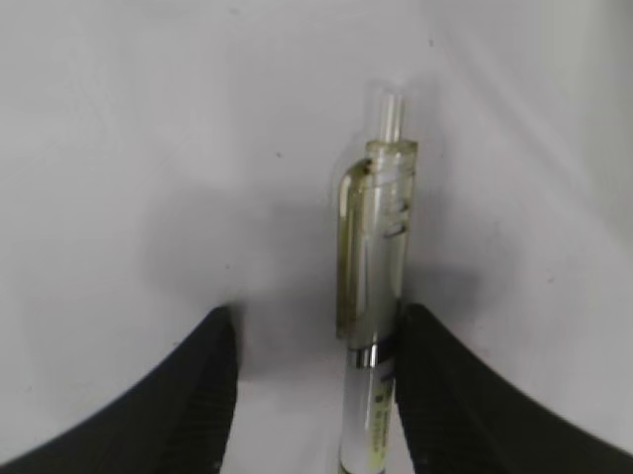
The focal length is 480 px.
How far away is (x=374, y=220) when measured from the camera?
10.0 cm

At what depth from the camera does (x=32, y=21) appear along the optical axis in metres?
0.097

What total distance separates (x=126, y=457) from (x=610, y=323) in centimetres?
11.4

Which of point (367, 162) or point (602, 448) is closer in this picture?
point (602, 448)

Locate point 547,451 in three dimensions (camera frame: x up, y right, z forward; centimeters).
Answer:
(-3.0, 2.9, 6.3)

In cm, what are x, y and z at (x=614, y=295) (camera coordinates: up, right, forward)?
(-1.9, 7.2, 11.9)

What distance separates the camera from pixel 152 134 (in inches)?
4.09

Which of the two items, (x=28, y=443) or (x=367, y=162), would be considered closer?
(x=367, y=162)

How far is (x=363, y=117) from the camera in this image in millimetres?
104

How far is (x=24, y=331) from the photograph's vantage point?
117 millimetres

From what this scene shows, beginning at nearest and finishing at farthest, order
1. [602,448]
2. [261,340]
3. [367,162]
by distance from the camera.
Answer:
[602,448], [367,162], [261,340]

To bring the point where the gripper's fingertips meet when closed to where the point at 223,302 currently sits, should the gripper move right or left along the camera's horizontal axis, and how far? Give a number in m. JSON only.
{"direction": "left", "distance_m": 0.022}

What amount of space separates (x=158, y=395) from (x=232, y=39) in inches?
2.70

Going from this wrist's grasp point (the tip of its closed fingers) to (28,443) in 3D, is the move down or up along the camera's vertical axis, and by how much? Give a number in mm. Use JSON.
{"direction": "down", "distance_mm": 33}

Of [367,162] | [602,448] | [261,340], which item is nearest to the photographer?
[602,448]

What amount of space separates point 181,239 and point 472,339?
7.5cm

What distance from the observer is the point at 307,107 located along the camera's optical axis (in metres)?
0.103

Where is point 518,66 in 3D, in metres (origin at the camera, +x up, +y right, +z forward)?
(0.032, 0.042, 0.102)

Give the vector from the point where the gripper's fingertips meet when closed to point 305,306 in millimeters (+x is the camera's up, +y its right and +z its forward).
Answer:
(4, -2, -4)

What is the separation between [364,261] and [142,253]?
0.051m

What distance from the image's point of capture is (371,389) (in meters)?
0.113

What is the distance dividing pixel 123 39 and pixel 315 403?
0.096 metres

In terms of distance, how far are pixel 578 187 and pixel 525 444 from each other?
0.219ft

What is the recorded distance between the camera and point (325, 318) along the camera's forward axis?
118 mm

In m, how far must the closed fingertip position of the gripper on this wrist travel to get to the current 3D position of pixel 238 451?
0.043

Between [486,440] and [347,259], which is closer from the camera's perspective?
[486,440]

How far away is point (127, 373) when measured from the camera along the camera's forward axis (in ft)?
0.398
